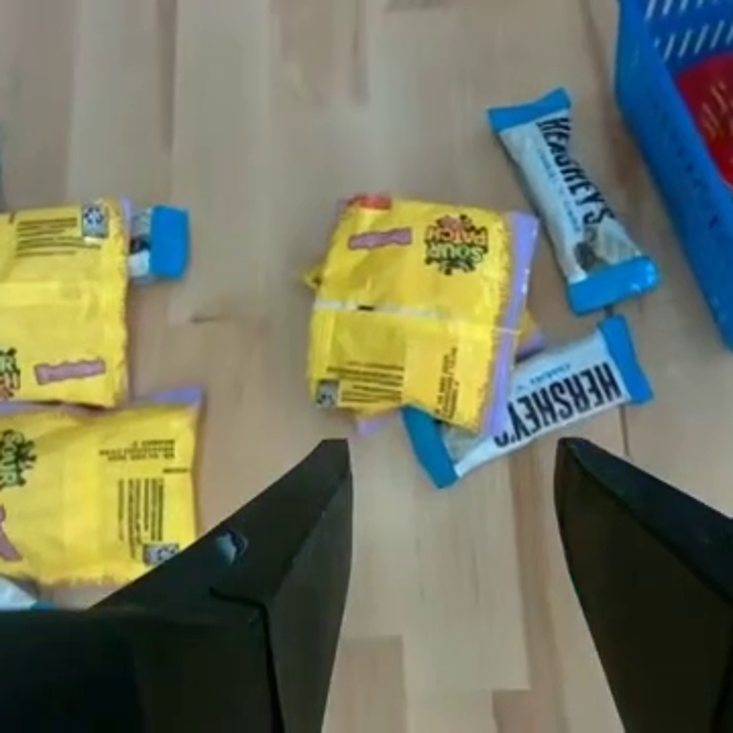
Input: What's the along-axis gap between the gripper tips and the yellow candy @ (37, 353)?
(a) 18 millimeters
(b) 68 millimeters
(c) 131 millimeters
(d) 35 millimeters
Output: c
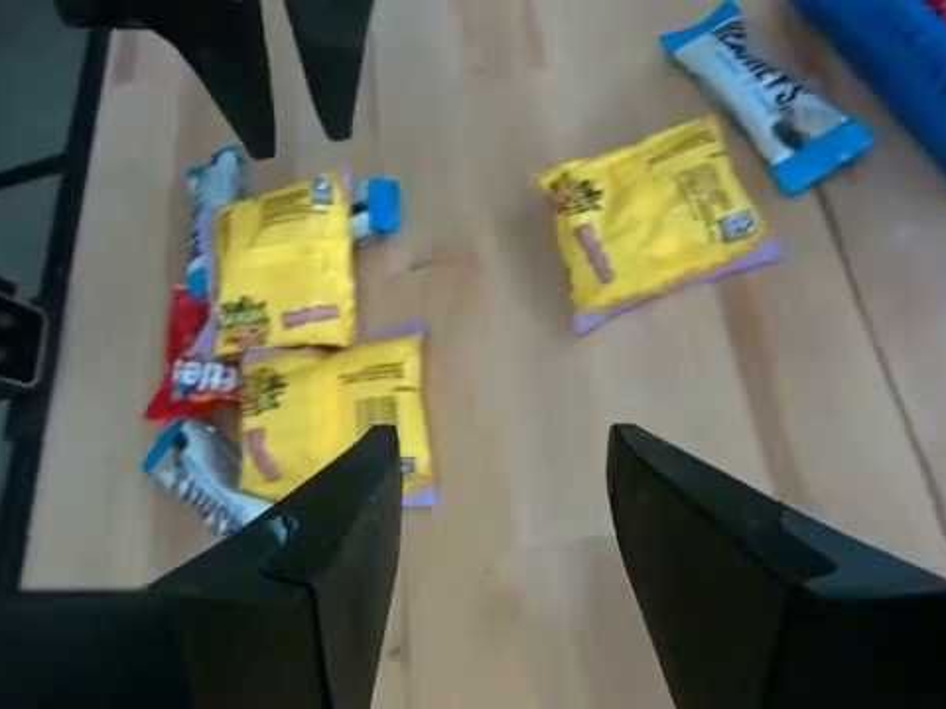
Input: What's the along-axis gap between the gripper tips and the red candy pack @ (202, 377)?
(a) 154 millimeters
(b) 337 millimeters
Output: a
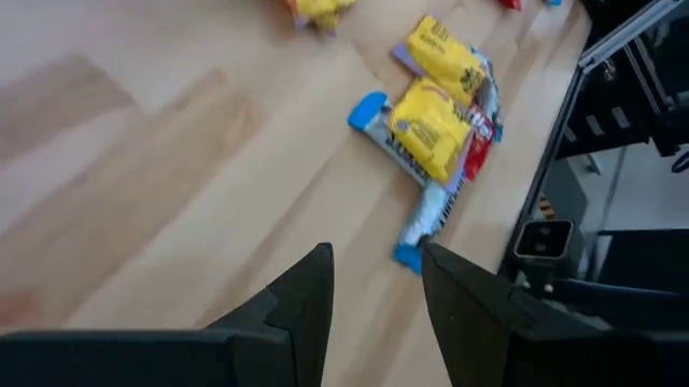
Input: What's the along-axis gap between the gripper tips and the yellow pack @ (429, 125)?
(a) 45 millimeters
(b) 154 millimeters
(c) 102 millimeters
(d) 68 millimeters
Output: b
